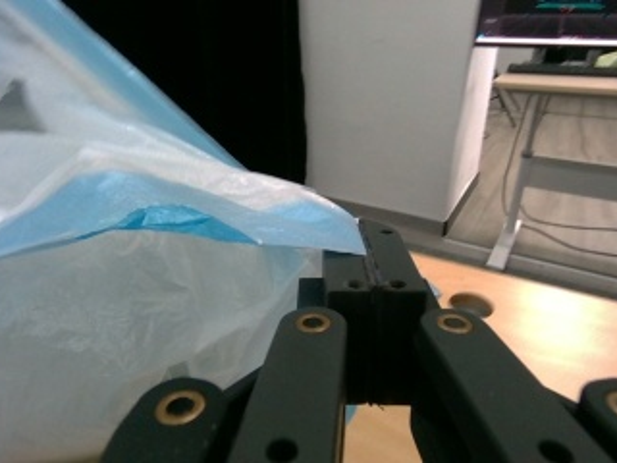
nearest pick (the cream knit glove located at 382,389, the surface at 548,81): Not in frame.
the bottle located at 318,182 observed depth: No bottle visible.
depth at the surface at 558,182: 1.69 meters.
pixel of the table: 531,309
